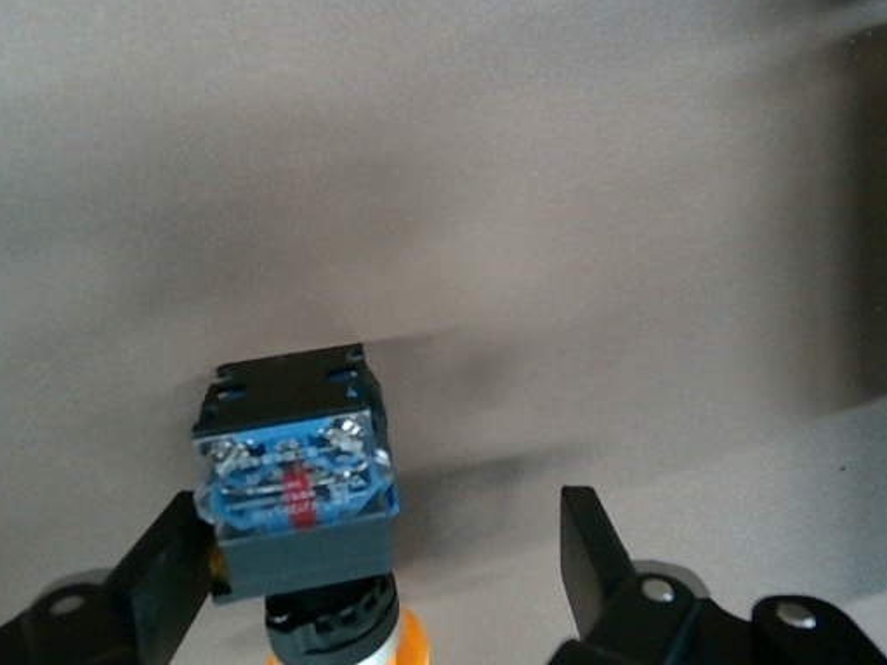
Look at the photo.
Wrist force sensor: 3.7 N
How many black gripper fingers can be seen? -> Two.
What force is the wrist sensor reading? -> 3.7 N
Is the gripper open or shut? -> The gripper is open.
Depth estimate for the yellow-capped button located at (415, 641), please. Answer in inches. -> 6.6
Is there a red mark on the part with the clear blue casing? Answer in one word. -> Yes
